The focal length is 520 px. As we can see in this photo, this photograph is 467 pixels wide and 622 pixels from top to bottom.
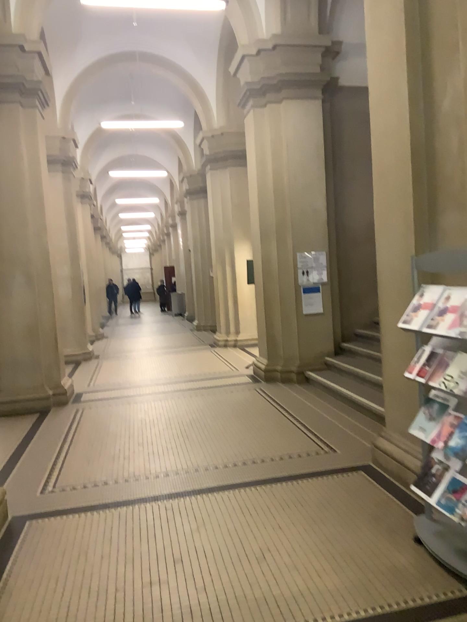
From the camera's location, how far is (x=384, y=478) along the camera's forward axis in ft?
12.2

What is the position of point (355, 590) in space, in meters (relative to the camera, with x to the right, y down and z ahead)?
(0.59, 1.37, 2.46)

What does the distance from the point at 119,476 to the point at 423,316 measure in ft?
8.80

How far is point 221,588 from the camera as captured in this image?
101 inches

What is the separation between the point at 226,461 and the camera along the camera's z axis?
424 centimetres

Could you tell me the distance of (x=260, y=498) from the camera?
11.6 ft

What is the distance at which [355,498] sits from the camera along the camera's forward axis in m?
3.44

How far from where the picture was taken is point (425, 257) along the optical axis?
2.86 m

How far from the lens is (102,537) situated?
3.12 metres

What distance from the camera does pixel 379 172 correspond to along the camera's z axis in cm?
365

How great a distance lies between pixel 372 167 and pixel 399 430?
6.35 feet

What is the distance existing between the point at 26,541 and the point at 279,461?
1948 millimetres

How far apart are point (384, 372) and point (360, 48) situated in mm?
2457

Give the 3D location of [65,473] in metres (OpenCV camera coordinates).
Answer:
(-1.35, 1.37, 4.16)

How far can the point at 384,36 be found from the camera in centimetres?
340

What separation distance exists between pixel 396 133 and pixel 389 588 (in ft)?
9.00

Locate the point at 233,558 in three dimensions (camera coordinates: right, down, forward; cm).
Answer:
(1, 139, 281)

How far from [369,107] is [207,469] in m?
2.97
